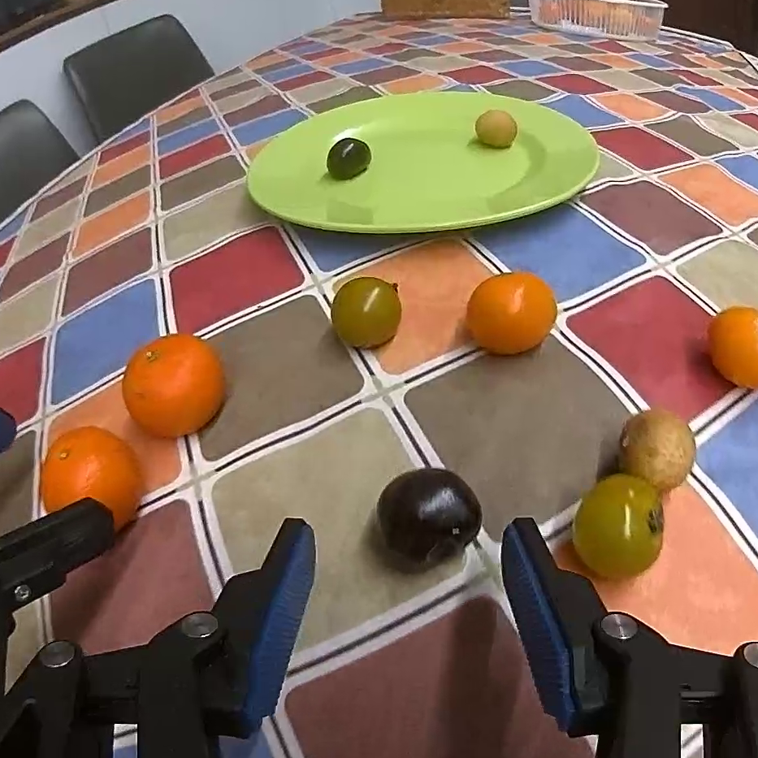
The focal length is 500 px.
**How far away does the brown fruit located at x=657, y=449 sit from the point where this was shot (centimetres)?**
13

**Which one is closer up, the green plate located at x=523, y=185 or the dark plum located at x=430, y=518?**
dark plum

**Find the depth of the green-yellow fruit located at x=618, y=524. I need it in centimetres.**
12

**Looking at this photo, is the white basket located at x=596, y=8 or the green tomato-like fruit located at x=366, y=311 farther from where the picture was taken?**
white basket

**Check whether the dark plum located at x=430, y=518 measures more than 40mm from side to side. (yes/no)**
no

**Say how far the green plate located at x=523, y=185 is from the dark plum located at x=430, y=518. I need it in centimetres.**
20

